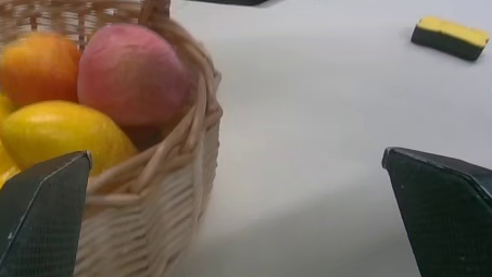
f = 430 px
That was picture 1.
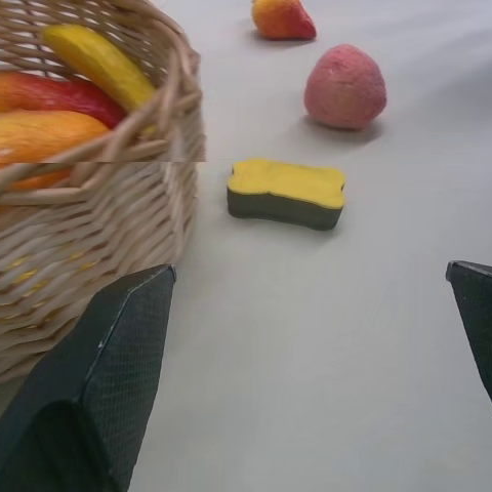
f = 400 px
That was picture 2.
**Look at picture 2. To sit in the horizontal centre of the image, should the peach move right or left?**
left

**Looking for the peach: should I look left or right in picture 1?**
left

